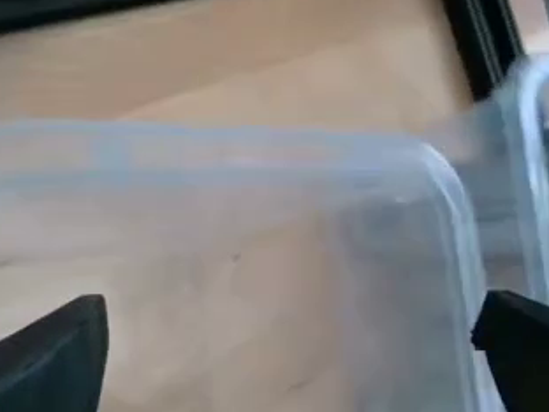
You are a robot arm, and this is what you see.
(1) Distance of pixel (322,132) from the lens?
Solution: Approximately 39.1 centimetres.
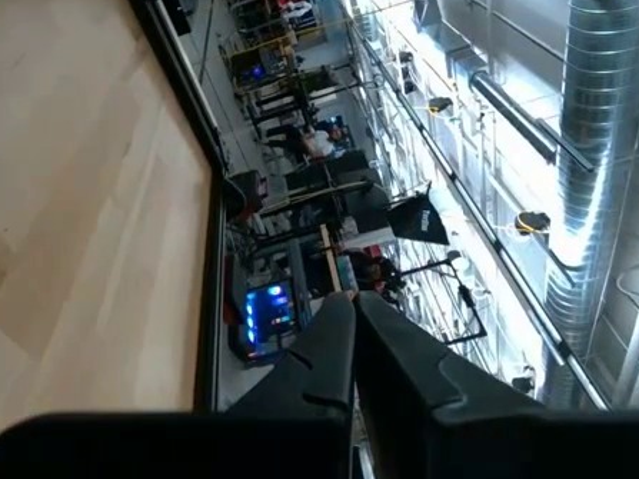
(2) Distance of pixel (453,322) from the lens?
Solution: Approximately 453.8 centimetres.
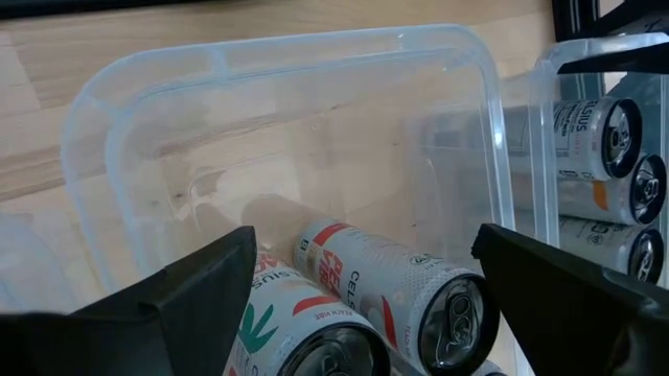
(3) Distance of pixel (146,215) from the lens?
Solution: Approximately 23.3 centimetres.
